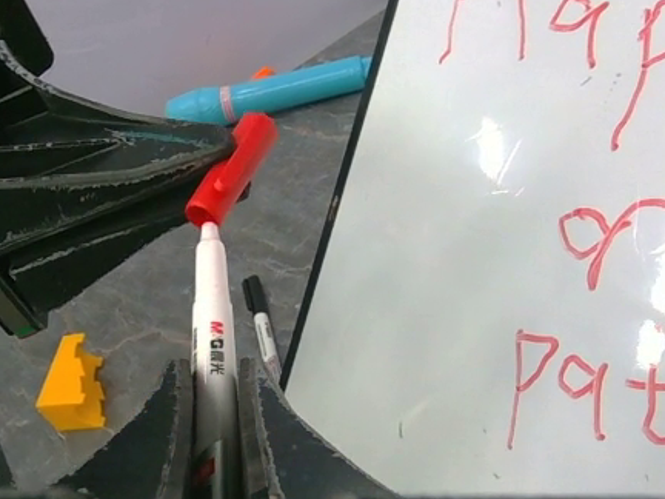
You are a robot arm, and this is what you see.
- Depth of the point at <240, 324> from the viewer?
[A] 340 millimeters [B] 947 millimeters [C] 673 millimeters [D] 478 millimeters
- [D]
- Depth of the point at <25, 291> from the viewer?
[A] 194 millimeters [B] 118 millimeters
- [A]
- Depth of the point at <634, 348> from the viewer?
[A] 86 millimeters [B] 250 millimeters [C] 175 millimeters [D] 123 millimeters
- [B]
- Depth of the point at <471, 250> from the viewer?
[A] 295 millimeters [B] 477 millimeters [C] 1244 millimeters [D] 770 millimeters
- [A]
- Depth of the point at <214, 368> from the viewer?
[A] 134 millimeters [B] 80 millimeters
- [A]
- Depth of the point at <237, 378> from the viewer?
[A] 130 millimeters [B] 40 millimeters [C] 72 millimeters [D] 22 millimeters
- [A]
